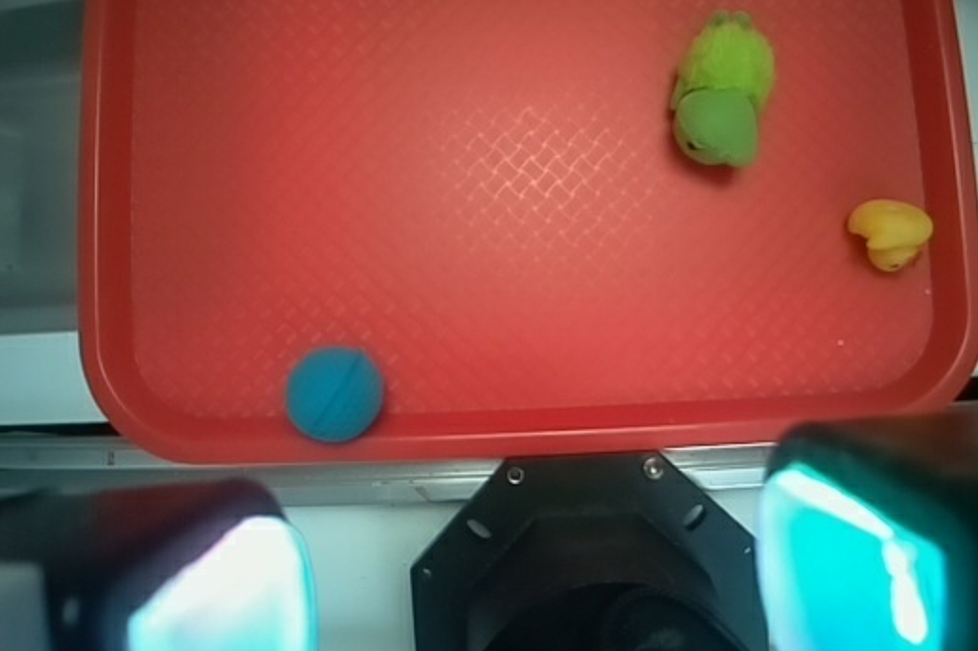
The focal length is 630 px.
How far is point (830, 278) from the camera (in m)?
0.306
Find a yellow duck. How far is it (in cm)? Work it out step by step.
Location: (887, 230)
Edges: (874, 200), (913, 260)
Size in the image = sqrt((913 - 874)^2 + (260 - 200)^2) = 72 px
Actual size ≈ 3.5 cm
Depth = focal length * actual size / size in the image = 630 * 3.5 / 72 = 30.6 cm
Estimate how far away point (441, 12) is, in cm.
31.4
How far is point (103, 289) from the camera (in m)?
0.294
